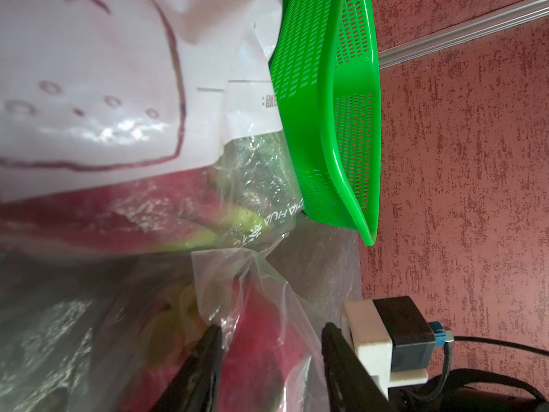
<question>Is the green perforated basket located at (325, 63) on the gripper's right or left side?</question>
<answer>Looks like right.</answer>
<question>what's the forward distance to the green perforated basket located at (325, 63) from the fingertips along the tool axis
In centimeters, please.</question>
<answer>Close to 13.2 cm.</answer>
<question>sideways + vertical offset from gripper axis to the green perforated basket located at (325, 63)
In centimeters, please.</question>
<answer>It's 3.9 cm right and 9.8 cm up in the gripper's frame.</answer>
